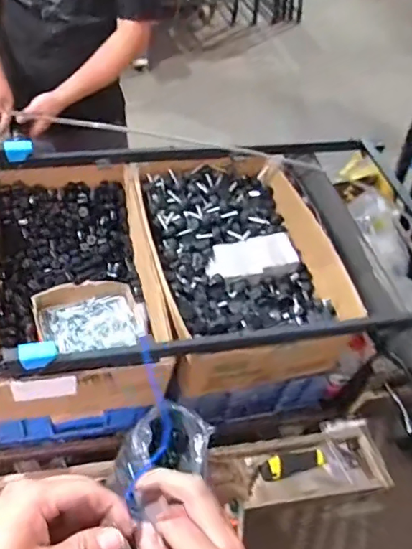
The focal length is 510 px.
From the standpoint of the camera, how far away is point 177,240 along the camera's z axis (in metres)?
1.097

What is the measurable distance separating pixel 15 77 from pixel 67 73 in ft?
0.482

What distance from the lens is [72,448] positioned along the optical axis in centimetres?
129.2

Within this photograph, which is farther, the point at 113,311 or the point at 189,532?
the point at 113,311

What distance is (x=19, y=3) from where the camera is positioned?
107.8cm

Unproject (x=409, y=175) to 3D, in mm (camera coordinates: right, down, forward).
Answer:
(509, -255, 1431)

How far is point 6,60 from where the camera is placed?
3.980 feet

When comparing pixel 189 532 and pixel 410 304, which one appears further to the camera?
pixel 410 304

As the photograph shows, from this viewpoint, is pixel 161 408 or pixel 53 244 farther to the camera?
pixel 53 244

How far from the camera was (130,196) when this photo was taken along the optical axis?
1.102 m

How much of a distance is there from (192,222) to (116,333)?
0.307 metres

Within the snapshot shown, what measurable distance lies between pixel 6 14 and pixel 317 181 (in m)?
0.795

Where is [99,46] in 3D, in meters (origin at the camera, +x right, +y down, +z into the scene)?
(-0.254, -0.535, 1.179)

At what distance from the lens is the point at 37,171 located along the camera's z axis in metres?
1.097

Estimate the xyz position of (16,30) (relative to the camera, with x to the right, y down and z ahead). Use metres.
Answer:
(-0.435, -0.558, 1.119)

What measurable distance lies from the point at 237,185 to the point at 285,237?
0.176 m

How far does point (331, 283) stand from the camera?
1073 millimetres

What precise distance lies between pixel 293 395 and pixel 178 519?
0.775 m

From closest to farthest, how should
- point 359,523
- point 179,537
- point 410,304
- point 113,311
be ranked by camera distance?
point 179,537 → point 113,311 → point 410,304 → point 359,523

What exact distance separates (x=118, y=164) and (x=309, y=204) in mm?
437

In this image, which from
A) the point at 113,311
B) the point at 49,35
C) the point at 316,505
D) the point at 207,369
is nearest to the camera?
the point at 207,369

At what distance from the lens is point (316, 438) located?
3.772 ft

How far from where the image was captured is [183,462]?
922 millimetres
